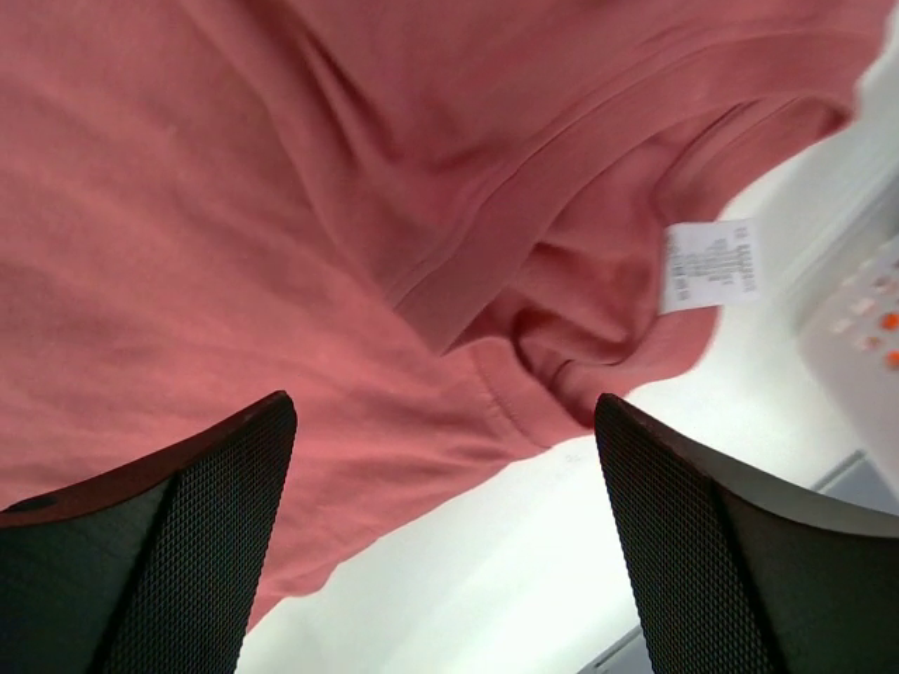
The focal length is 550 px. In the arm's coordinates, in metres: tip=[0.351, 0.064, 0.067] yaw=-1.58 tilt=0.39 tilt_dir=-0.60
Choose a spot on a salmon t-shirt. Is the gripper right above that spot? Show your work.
Salmon t-shirt: at (391, 211)
Where the gripper would land: (420, 342)
Gap right in the picture ≈ -0.006 m
Gap up in the picture ≈ 0.040 m
Picture right, in the arm's axes = (cos(yaw), sin(yaw)) = (cos(-1.58), sin(-1.58)) = (-0.009, -1.000)
Picture up, in the arm's axes = (-sin(yaw), cos(yaw)) = (1.000, -0.009)
Move = gap right · picture right + gap up · picture up = -0.006 · (-0.009, -1.000) + 0.040 · (1.000, -0.009) = (0.040, 0.006) m
Target = tip + move = (0.351, 0.064) + (0.040, 0.006) = (0.391, 0.070) m
Length of the move = √(0.040² + 0.006²) = 0.040 m
Lined up (within 0.02 m)? 0.040 ≥ 0.02, so no
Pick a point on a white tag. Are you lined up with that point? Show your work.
White tag: at (712, 256)
Where the gripper would land: (420, 342)
Gap right in the picture ≈ 0.085 m
Gap up in the picture ≈ 0.030 m
Picture right, in the arm's axes = (cos(yaw), sin(yaw)) = (cos(-1.58), sin(-1.58)) = (-0.009, -1.000)
Picture up, in the arm's axes = (-sin(yaw), cos(yaw)) = (1.000, -0.009)
Move = gap right · picture right + gap up · picture up = 0.085 · (-0.009, -1.000) + 0.030 · (1.000, -0.009) = (0.029, -0.085) m
Target = tip + move = (0.351, 0.064) + (0.029, -0.085) = (0.380, -0.021) m
Length of the move = √(0.029² + (-0.085)²) = 0.090 m
Lined up (within 0.02 m)? 0.090 ≥ 0.02, so no
